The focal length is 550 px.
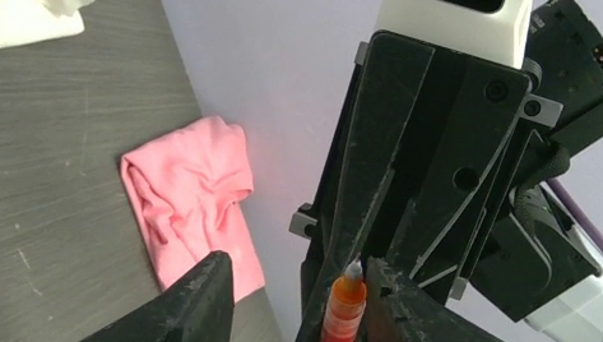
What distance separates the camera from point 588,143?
28.2cm

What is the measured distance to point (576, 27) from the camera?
0.859 feet

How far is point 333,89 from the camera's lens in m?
0.748

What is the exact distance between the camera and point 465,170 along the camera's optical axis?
18.6cm

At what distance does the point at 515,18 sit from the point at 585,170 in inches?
21.44

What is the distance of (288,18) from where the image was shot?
74.9cm

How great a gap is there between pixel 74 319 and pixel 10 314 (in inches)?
2.38

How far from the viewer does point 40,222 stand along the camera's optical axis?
1.409 feet

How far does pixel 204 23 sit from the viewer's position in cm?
77.8

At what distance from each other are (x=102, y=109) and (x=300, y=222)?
1.236 feet

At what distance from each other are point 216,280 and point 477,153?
0.347 ft

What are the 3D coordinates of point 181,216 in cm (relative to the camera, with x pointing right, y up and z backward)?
(-12.7, -4.9, -58.6)

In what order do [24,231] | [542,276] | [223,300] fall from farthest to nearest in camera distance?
[24,231] > [542,276] > [223,300]

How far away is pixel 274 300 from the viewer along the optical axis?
2.617ft

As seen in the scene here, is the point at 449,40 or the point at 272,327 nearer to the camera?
the point at 449,40

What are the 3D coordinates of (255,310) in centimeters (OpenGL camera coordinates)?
(-6.1, -18.5, -72.2)

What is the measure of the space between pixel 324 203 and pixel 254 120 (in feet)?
1.852

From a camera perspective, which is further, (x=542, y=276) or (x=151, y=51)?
(x=151, y=51)

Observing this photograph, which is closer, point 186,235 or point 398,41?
point 398,41

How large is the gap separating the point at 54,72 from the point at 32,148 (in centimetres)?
9.0

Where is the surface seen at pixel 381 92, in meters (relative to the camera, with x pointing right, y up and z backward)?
(0.028, 0.027, -0.196)

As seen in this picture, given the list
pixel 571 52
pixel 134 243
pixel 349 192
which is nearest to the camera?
pixel 349 192

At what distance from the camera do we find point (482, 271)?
28.8 centimetres
